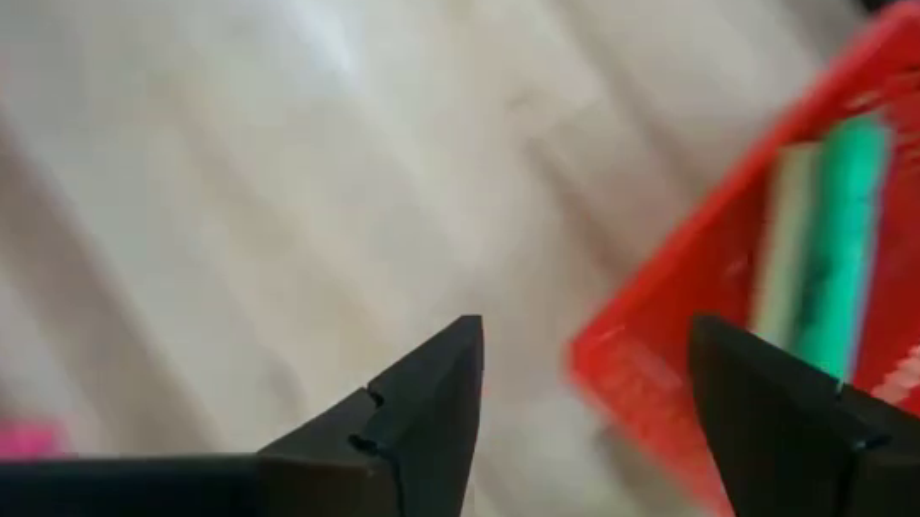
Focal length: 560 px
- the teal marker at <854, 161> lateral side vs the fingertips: right
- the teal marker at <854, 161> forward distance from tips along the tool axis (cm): 8.1
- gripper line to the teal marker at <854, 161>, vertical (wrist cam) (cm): up: 1.8
